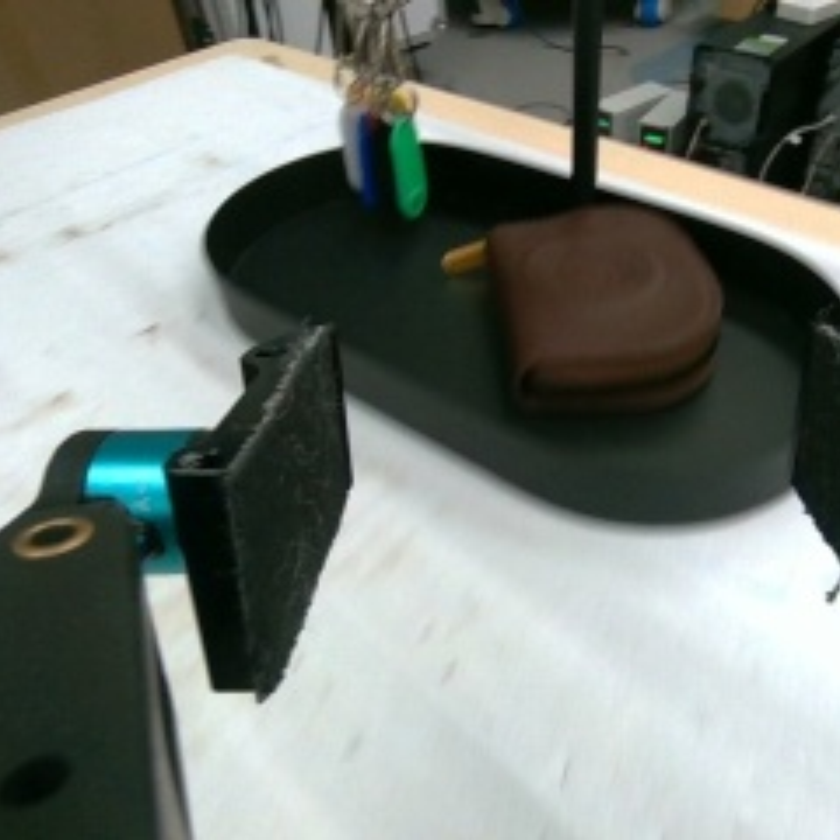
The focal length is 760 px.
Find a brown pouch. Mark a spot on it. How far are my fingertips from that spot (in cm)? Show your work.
Where the fingertips would meet: at (570, 463), depth ≈ 11.2 cm
Brown pouch: at (607, 281), depth ≈ 30.0 cm
Forward = object depth - fingertip depth = 30.0 - 11.2 = 18.8 cm
Right of the fingertips ≈ 2.9 cm
Down from the fingertips ≈ -6.0 cm
Distance = √(forward² + right² + down²) = √(18.8² + 2.9² + (-6.0)²) = 19.9 cm
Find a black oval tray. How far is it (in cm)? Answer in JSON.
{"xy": [316, 260], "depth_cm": 37.6}
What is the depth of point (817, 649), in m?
0.214
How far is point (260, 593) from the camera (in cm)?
7.7
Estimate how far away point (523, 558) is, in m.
0.241
